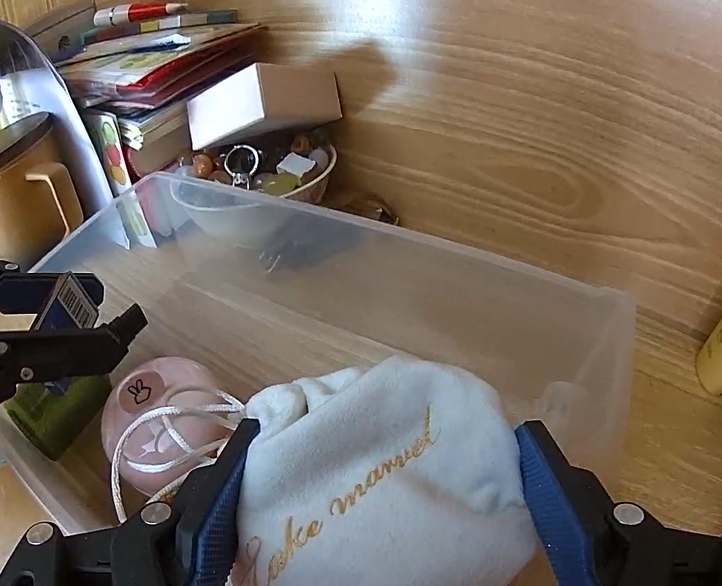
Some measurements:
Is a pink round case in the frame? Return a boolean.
True
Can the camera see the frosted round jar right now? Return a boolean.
False
